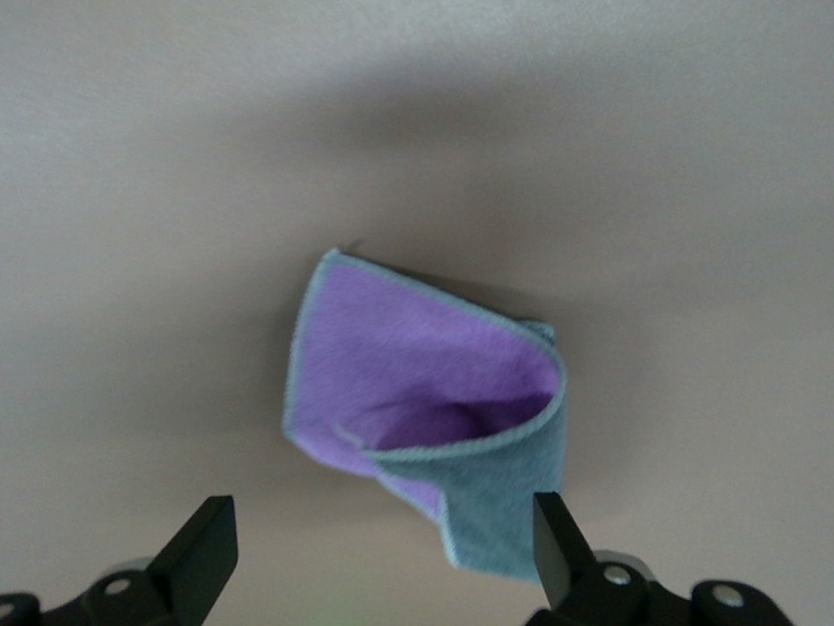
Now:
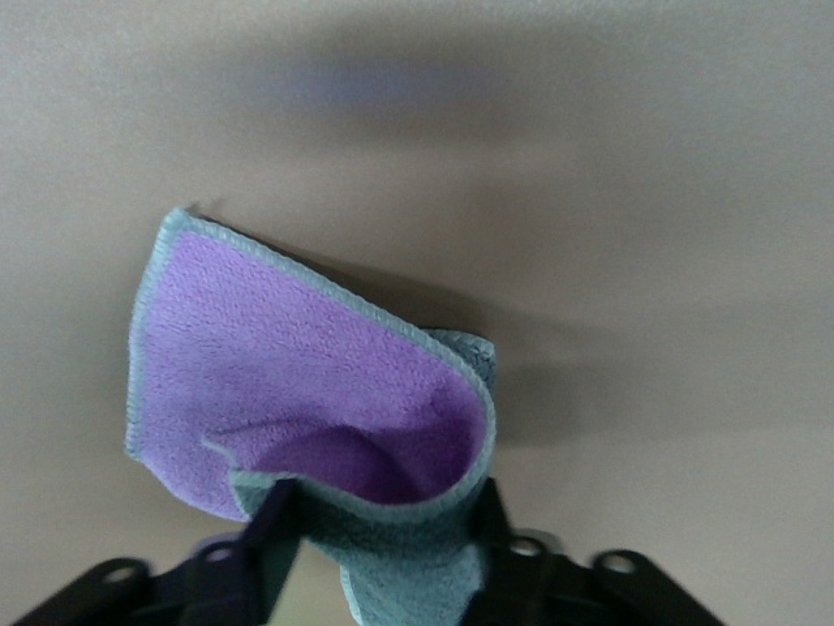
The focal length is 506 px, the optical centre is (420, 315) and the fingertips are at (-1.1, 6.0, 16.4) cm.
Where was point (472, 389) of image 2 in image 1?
[547, 355]
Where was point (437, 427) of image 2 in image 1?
[520, 387]
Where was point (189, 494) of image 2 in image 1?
[334, 459]
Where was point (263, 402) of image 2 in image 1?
[386, 385]
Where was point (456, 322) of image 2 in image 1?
[526, 314]
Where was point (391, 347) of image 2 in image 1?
[487, 332]
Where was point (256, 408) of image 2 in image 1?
[379, 391]
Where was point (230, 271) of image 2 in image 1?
[366, 290]
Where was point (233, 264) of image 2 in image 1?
[369, 284]
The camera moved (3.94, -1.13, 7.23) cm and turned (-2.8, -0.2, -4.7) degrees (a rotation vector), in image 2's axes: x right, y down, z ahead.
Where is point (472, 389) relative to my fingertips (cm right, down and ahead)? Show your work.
Match in image 1: (547, 355)
Lens distortion: small
Without the rotation = (547, 355) rotated by (2.8, 0.2, 4.7) degrees = (546, 341)
Parallax in x = 546 - 472 = 74 px
Pixels from centre = 546 - 420 = 126 px
Depth = (focal length * move right - pixels from centre * move ahead) / parallax = (506 * 3.94 - 126 * 7.23) / 74 = (1993.64 - 910.98) / 74 = 1082.66 / 74 = 14.6 cm
Right of the camera = (x - centre x) * depth / focal length = (472 - 420) * 14.6 / 506 = 1.5 cm
Down from the camera = (y - centre y) * depth / focal length = (389 - 315) * 14.6 / 506 = 2.1 cm
Offset = (right, down, depth) - fingertips = (1.5, 2.1, 14.6) - (-1.1, 6.0, 16.4) = (2.6, -3.9, -1.8) cm
Would closing now pinch that exact spot? no
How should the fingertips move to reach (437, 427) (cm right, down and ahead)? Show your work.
Match in image 1: (520, 387)
Lens distortion: small
Without the rotation = (520, 387) rotated by (2.8, 0.2, 4.7) degrees = (516, 370)
Parallax in x = 516 - 437 = 79 px
Pixels from centre = 516 - 420 = 96 px
Depth = (focal length * move right - pixels from centre * move ahead) / parallax = (506 * 3.94 - 96 * 7.23) / 79 = (1993.64 - 694.08) / 79 = 1299.56 / 79 = 16.5 cm
Right of the camera = (x - centre x) * depth / focal length = (437 - 420) * 16.5 / 506 = 0.6 cm
Down from the camera = (y - centre y) * depth / focal length = (427 - 315) * 16.5 / 506 = 3.7 cm
Offset = (right, down, depth) - fingertips = (0.6, 3.7, 16.5) - (-1.1, 6.0, 16.4) = (1.7, -2.3, 0.1) cm
Would closing now pinch that exact spot? no
